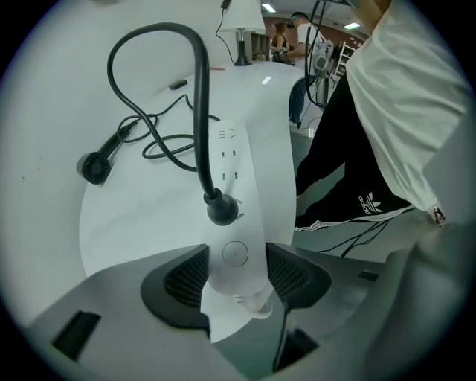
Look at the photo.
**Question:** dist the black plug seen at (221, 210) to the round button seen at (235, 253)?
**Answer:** 0.039 m.

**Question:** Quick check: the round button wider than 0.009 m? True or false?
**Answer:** True.

